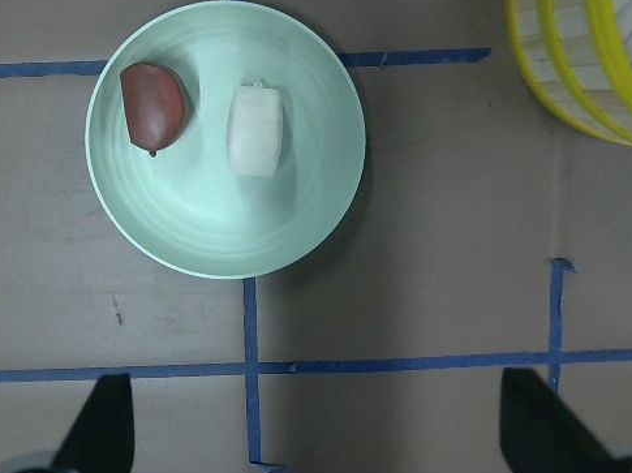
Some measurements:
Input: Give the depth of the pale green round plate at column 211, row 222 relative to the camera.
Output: Roughly 46.1 centimeters from the viewpoint.
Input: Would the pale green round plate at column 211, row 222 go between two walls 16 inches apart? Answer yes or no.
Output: yes
